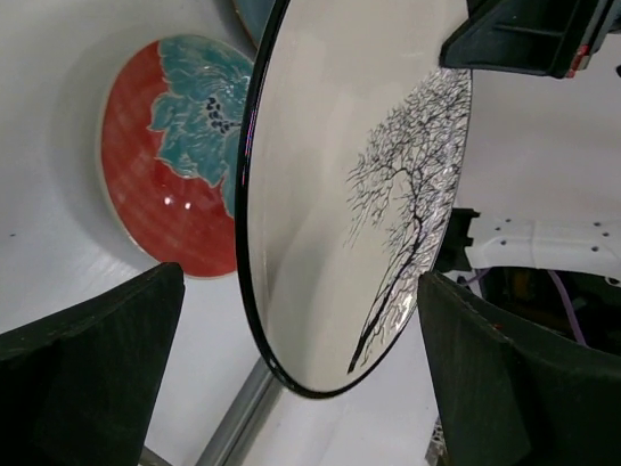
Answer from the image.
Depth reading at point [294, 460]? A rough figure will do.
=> 55 centimeters
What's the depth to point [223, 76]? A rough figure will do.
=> 42 centimeters
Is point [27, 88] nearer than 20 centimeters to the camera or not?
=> Nope
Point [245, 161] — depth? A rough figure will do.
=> 12 centimeters
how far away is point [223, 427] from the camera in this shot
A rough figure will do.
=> 46 centimeters
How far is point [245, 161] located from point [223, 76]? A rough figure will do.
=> 33 centimeters
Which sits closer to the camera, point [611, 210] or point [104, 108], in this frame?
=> Point [104, 108]
